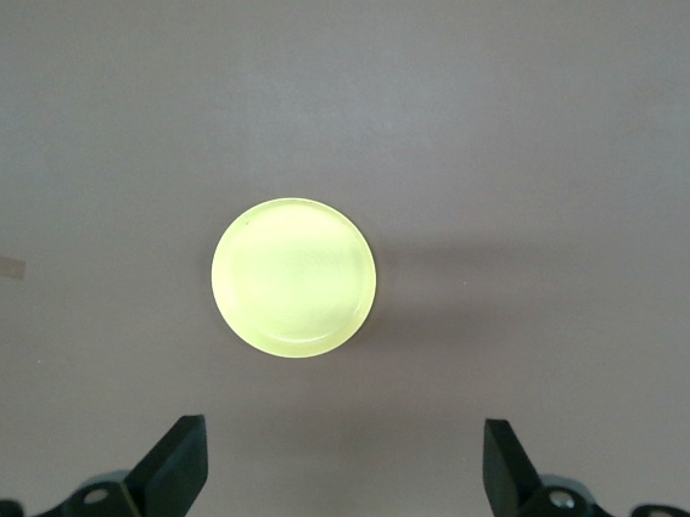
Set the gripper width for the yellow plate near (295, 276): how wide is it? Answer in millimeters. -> 186
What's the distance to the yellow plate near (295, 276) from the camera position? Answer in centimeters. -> 54.7
